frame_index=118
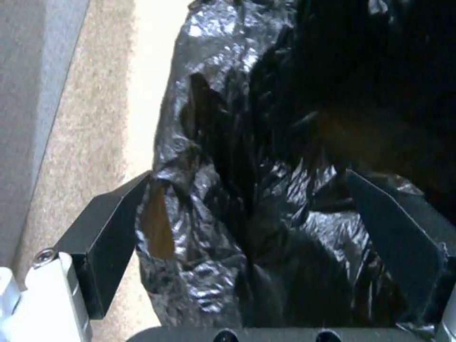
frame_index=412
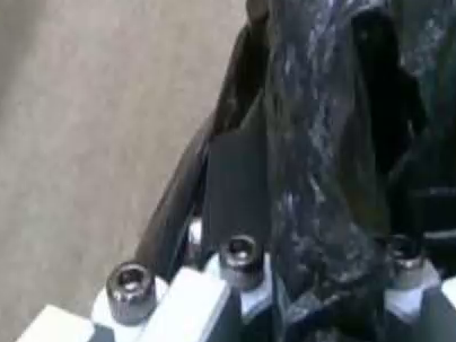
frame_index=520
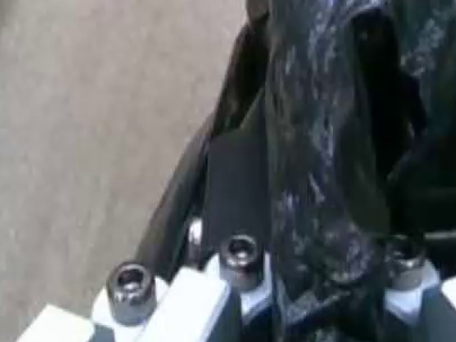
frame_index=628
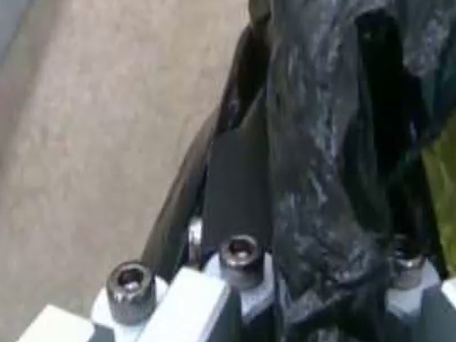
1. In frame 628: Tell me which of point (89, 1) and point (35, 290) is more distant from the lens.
Point (89, 1) sits farther back.
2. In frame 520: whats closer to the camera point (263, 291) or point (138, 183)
Closer: point (263, 291)
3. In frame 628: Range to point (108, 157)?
The camera is 0.478 meters from point (108, 157).
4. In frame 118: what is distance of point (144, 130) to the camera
0.399 meters.
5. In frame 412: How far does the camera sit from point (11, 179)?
The camera is 0.486 meters from point (11, 179).
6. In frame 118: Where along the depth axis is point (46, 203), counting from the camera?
0.382 meters from the camera.
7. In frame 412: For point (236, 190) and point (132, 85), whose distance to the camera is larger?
Point (132, 85), I'd say.
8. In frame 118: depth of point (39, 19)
The camera is 0.346 meters from point (39, 19).
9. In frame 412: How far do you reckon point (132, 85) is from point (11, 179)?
0.121 meters or so.
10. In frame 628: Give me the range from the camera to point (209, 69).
Close to 0.495 meters.
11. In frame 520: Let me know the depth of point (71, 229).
That's 0.462 meters.
